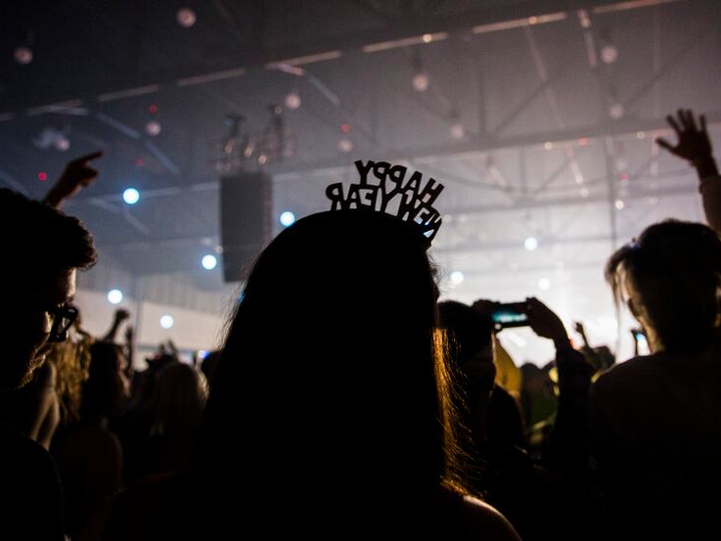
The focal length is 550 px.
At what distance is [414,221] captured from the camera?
3.38 feet

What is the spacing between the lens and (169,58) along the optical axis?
7492 millimetres

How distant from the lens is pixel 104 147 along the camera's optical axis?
33.2 feet

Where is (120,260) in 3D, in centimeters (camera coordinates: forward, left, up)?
(1710, 728, 30)

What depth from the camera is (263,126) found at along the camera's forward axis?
937 centimetres

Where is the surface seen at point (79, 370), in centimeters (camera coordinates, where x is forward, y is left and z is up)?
(246, 123, -44)

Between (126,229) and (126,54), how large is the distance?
8.56 m

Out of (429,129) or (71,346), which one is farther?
(429,129)

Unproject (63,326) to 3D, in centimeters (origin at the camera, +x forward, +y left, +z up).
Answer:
(142, 75, -14)

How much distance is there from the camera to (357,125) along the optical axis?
29.3ft

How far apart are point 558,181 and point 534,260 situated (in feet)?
22.9

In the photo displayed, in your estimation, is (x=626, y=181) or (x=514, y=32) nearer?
(x=514, y=32)

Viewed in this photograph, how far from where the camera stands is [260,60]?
6.05 m

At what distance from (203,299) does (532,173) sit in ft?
43.1

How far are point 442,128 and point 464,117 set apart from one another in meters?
0.51

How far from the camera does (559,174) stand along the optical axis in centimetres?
1083

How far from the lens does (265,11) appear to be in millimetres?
6374

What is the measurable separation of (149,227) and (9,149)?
4.74 m

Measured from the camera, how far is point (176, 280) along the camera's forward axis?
61.7 ft

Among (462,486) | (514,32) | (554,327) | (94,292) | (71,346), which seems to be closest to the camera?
(462,486)

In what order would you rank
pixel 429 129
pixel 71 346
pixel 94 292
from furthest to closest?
1. pixel 94 292
2. pixel 429 129
3. pixel 71 346

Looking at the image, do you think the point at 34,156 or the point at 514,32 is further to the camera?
the point at 34,156

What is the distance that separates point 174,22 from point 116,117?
3.02 m
